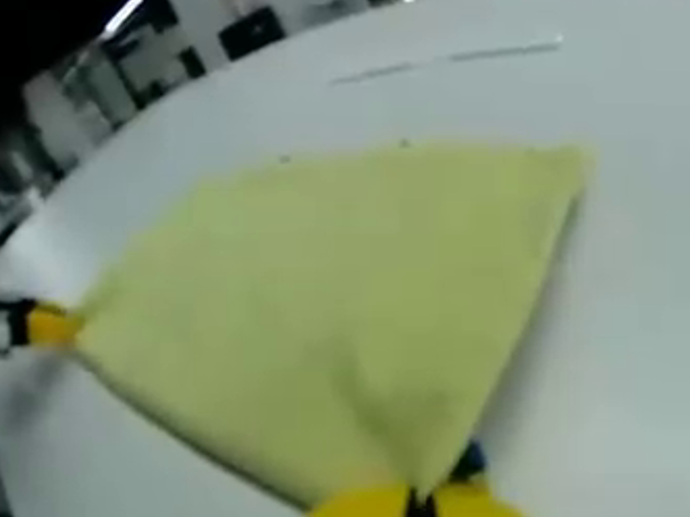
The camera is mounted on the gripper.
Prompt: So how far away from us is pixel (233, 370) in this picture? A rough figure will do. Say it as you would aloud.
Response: One hundred eighty millimetres.

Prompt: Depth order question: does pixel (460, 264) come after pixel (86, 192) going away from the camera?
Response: No.

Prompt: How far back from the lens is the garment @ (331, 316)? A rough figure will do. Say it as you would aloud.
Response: One hundred seventy-six millimetres.

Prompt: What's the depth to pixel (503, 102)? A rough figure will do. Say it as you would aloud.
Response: Three hundred one millimetres.

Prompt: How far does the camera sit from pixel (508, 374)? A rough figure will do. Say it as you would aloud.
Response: One hundred thirty-six millimetres.

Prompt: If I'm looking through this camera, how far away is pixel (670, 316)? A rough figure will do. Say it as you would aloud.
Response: One hundred twenty-two millimetres.

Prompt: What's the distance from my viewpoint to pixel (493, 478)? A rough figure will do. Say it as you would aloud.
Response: One hundred thirteen millimetres.

